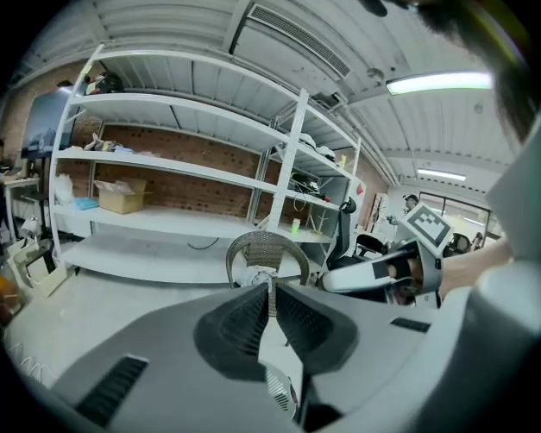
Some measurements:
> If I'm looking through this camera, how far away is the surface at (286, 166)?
roughly 1.04m
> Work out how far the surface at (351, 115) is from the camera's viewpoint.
roughly 1.56m
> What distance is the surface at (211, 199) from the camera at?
roughly 1.44m
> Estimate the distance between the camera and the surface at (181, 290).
roughly 0.92m
